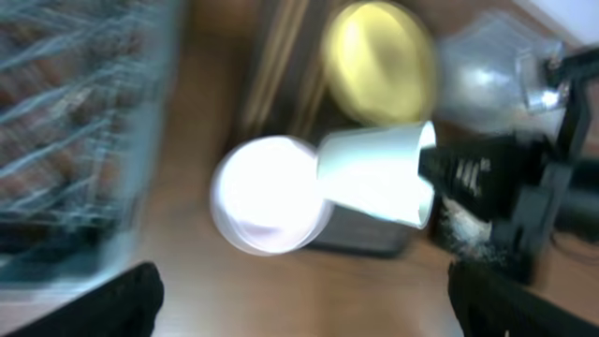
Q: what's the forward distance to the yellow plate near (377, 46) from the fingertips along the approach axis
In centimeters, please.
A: 41
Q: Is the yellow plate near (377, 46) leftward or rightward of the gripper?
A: right
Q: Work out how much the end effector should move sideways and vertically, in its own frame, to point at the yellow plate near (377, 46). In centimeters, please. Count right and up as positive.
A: (11, 4)
